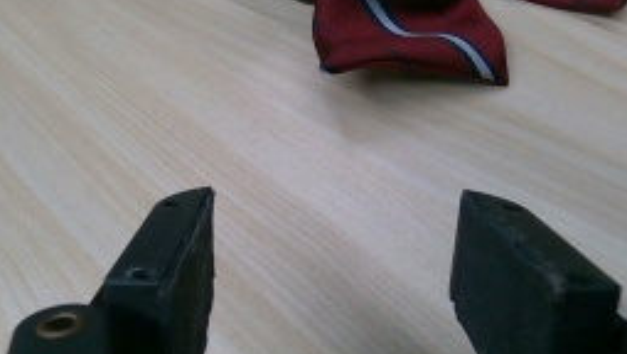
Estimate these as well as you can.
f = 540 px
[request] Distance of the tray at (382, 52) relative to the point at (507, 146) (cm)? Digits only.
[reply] Not visible.
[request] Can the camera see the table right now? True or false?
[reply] True.
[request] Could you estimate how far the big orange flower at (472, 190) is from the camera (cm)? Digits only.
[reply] No big orange flower in this image.
